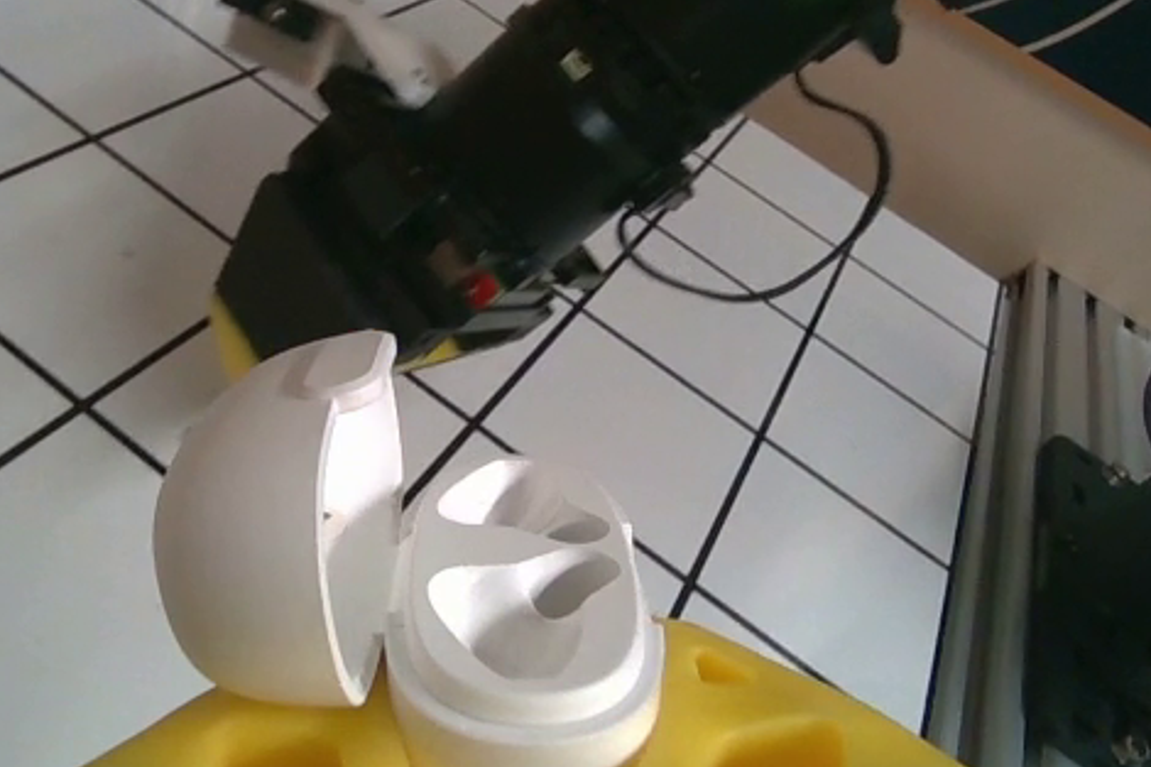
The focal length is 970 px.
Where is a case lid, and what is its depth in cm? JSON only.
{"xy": [280, 501], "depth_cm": 6.5}
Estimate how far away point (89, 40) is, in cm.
44.8
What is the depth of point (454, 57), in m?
0.567
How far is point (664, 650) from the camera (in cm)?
8.1
